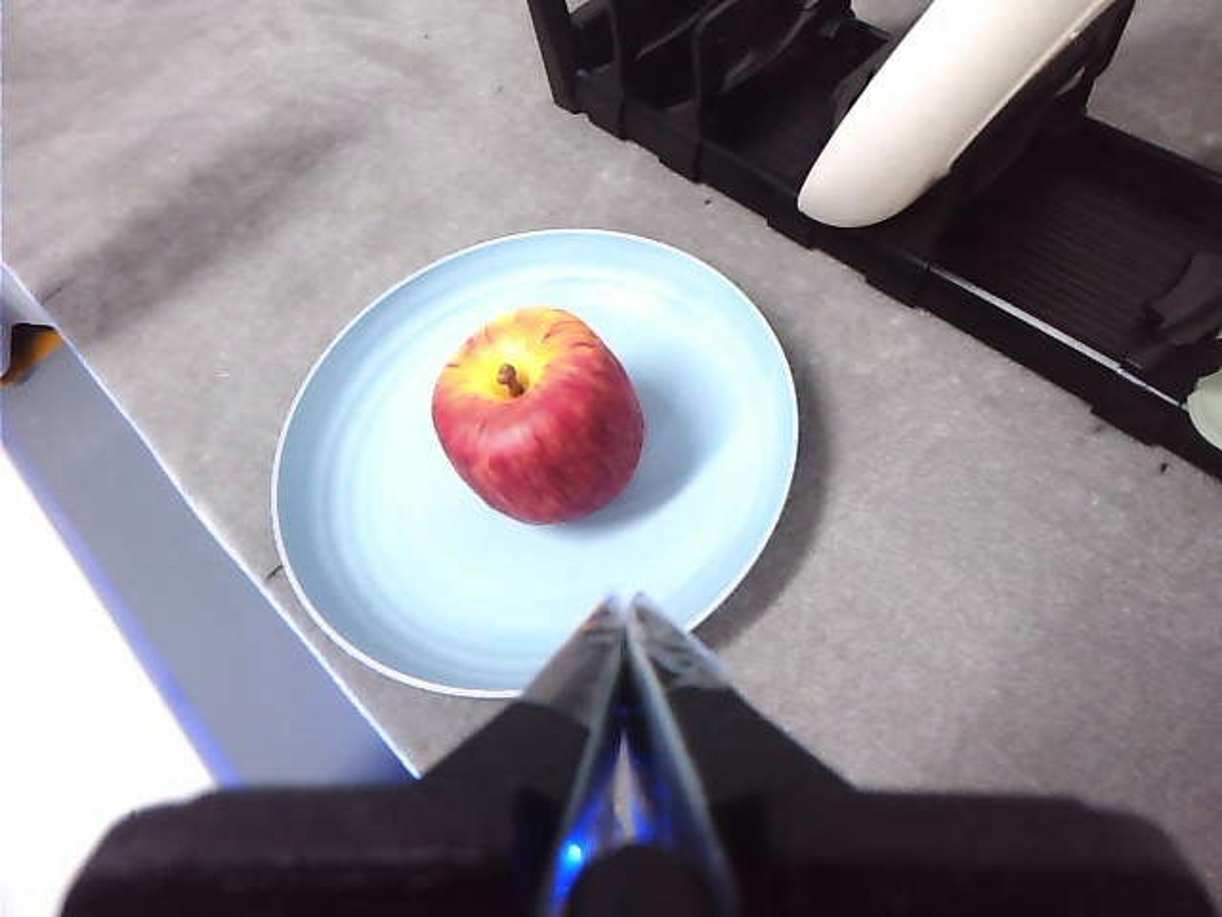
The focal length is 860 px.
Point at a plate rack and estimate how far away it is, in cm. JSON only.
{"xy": [1070, 230], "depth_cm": 35.3}
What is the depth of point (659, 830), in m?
0.097
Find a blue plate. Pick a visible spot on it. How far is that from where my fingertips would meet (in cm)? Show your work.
Where the fingertips would meet: at (625, 621), depth ≈ 13.4 cm
Blue plate: at (380, 554), depth ≈ 32.8 cm
Ahead = object depth − fingertip depth = 32.8 − 13.4 = 19.4 cm
Right of the fingertips ≈ -9.3 cm
Down from the fingertips ≈ 1.2 cm
Straight-line distance = √(ahead² + right² + down²) = √(19.4² + (-9.3)² + 1.2²) = 21.5 cm
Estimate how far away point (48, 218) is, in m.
0.461
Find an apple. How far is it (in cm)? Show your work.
Location: (539, 415)
Edges: (472, 336), (607, 502)
Size in the image = √((607 − 472)² + (502 − 336)²) = 214 px
True size ≈ 7.4 cm
Depth = focal length × true size ÷ size in the image = 860 × 7.4 ÷ 214 = 29.7 cm
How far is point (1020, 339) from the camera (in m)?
0.322
